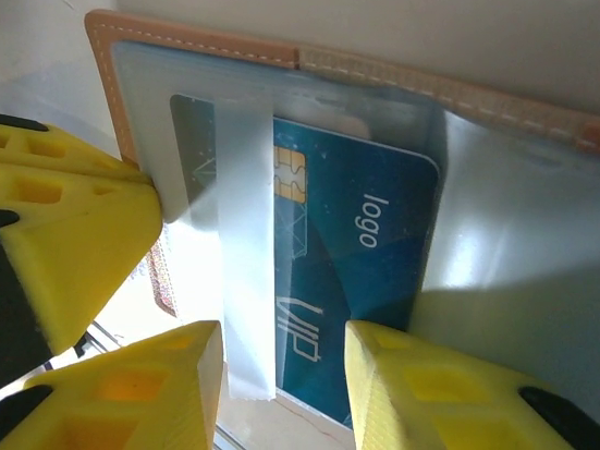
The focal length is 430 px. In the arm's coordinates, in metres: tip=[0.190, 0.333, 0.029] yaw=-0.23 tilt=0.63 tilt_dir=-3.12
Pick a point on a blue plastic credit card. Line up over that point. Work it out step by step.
Blue plastic credit card: at (353, 254)
Spot straight below the gripper: (306, 316)
Gap right in the picture ≈ 0.009 m
Gap up in the picture ≈ 0.024 m
Picture right, in the arm's axes = (cos(yaw), sin(yaw)) = (cos(-0.23), sin(-0.23)) = (0.974, -0.228)
Picture up, in the arm's axes = (-sin(yaw), cos(yaw)) = (0.228, 0.974)
Move = gap right × picture right + gap up × picture up = 0.009 × (0.974, -0.228) + 0.024 × (0.228, 0.974) = (0.014, 0.021) m
Goal = tip + move = (0.190, 0.333) + (0.014, 0.021) = (0.204, 0.354) m
Distance to move = √(0.014² + 0.021²) = 0.025 m
Lined up before moving (within 0.02 m)? 0.025 ≥ 0.02, so no
